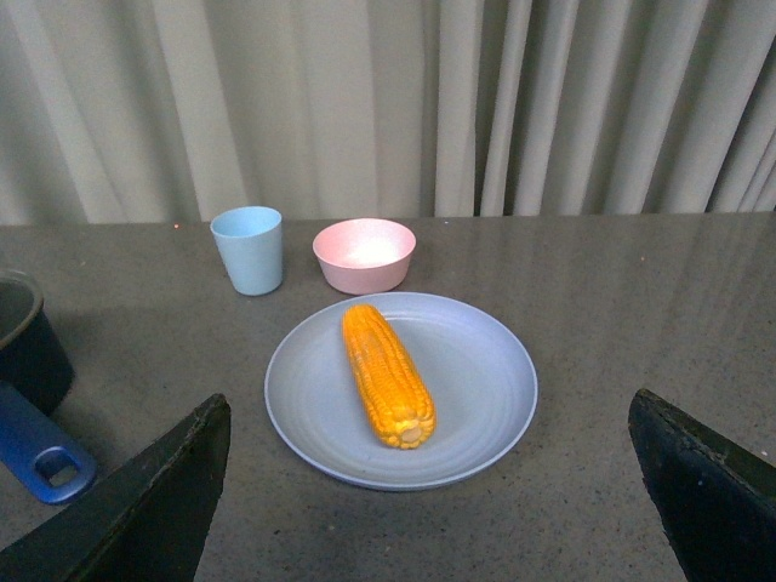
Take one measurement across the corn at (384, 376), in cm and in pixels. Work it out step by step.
Physical size: about 4.9 cm
Opposite edges: (357, 390), (413, 362)
Size in pixels = sqrt((413 - 357)^2 + (390 - 362)^2) = 63 px
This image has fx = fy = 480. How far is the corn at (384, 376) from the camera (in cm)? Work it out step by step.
Distance = focal length * physical size / size in pixels = 480 * 4.9 / 63 = 37.3 cm
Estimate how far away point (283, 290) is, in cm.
56.4
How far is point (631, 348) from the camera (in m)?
0.471
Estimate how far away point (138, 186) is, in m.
0.693
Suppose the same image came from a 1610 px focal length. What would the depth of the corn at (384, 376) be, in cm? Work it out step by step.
Distance = focal length * physical size / size in pixels = 1610 * 4.9 / 63 = 125.2 cm
